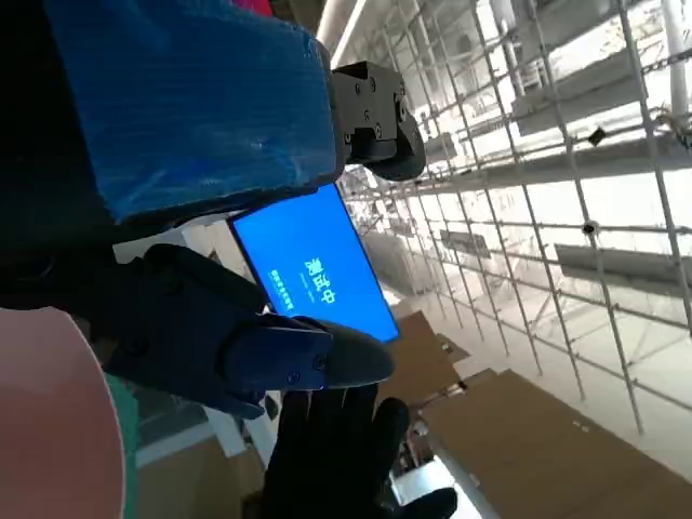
* **farther-by pixel (360,303) vs pixel (69,455):** 108 cm
* **real distance pixel (108,468) to the pink curve at (49,415):** 6 cm
* **larger camera distance the pink curve at (49,415) or pixel (321,270):** pixel (321,270)
